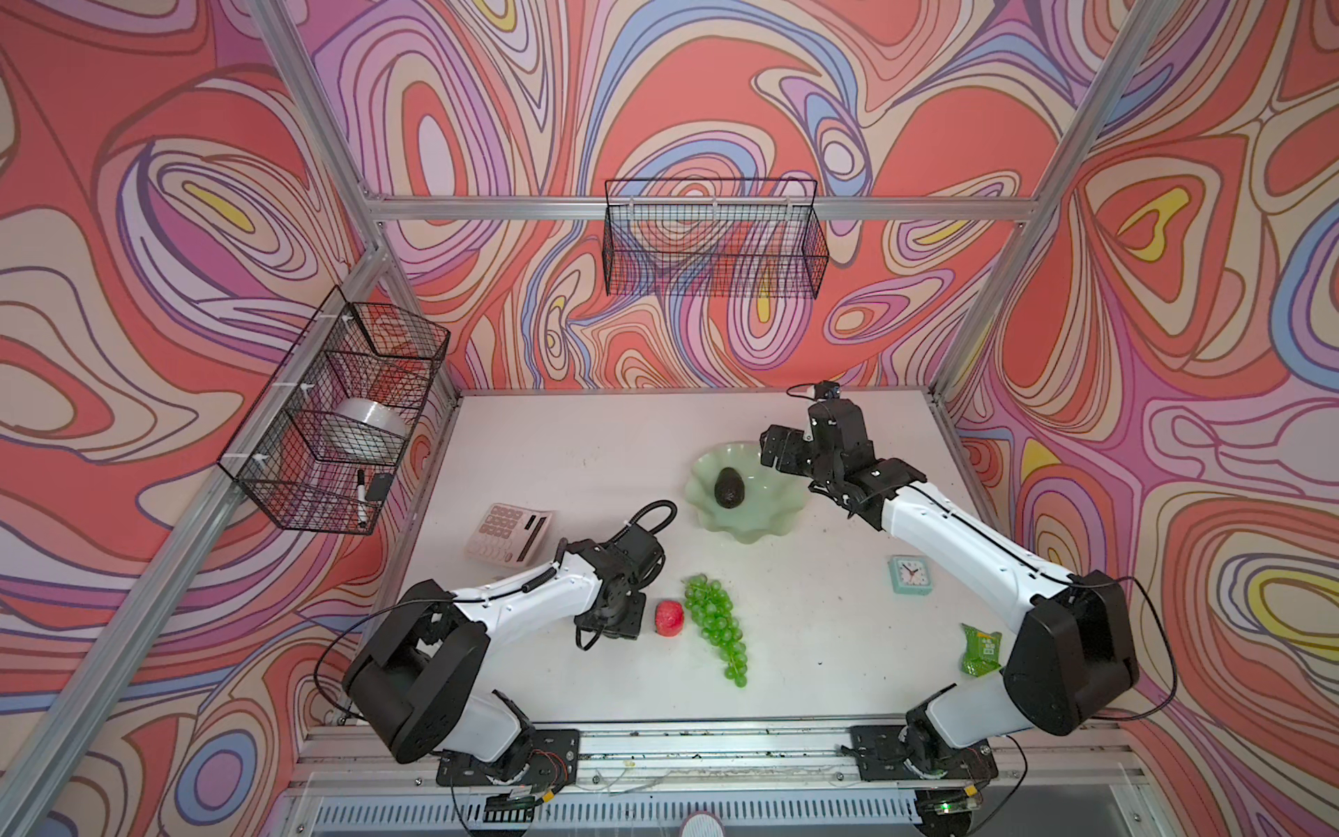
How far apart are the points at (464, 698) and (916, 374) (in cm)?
120.1
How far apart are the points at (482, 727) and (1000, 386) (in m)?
1.104
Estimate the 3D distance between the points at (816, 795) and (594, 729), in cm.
33.5
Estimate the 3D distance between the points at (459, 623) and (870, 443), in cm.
51.3
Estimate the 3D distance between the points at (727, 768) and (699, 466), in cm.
51.5
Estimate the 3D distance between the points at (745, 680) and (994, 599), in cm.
44.3
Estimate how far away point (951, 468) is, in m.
1.107
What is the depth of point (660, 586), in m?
0.919
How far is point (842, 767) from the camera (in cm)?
74.6
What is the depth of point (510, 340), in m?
1.163
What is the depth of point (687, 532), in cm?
96.9
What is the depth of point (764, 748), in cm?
78.2
